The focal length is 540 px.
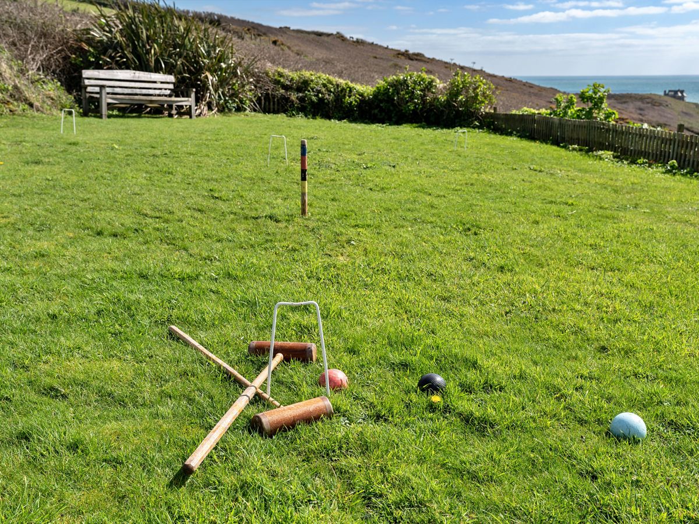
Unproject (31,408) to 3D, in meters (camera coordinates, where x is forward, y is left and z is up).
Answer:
(3.22, 1.87, -0.86)

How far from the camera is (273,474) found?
8.97 ft

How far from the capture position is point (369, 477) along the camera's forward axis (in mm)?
2715

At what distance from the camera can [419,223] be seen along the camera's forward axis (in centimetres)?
700

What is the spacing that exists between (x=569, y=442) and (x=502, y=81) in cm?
3812

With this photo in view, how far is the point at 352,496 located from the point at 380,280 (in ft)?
9.19

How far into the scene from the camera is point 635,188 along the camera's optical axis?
374 inches

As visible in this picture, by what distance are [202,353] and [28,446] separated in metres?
1.16

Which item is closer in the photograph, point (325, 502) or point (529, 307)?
point (325, 502)

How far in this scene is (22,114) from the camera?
13.9 metres

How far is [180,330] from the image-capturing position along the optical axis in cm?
409

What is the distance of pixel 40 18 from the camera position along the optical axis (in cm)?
1741

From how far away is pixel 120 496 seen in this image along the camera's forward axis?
2.59 m

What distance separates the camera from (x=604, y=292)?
4970 mm

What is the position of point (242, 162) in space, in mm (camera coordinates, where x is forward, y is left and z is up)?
(10072, 1978, 1852)

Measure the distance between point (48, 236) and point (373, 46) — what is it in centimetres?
3803

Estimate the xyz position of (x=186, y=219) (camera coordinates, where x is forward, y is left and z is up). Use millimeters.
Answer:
(6795, 2037, 535)

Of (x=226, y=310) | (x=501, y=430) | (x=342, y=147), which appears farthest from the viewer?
(x=342, y=147)

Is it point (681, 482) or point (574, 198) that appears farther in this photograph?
point (574, 198)

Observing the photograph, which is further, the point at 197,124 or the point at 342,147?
the point at 197,124

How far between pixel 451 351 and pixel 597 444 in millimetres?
1186

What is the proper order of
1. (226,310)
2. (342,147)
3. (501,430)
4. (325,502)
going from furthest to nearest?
(342,147)
(226,310)
(501,430)
(325,502)

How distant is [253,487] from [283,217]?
4.62m
